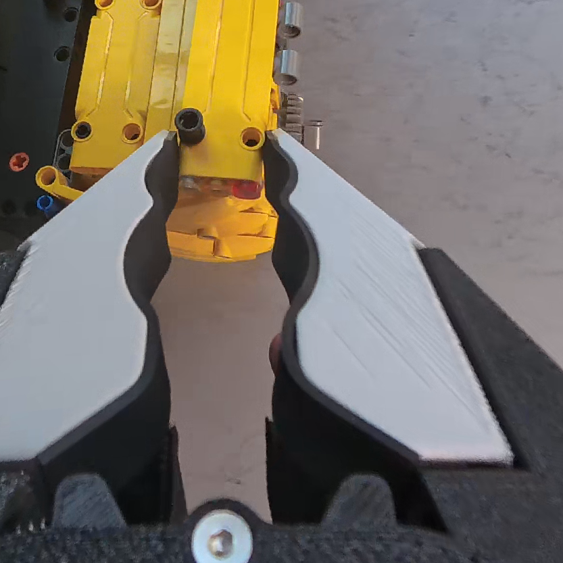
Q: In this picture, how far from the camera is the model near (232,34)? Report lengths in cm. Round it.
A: 15 centimeters
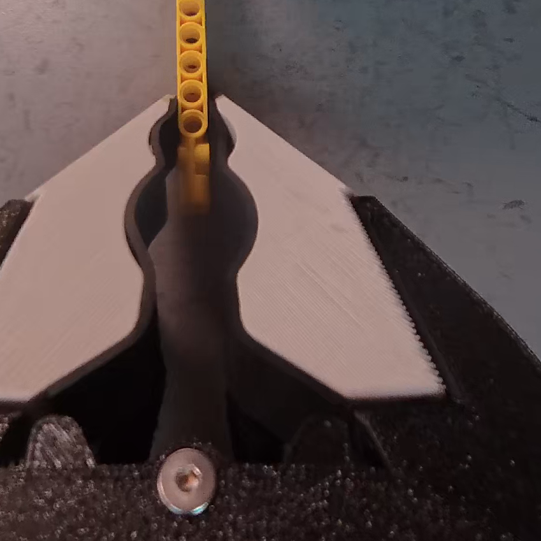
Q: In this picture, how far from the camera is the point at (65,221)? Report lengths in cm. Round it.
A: 9 centimeters
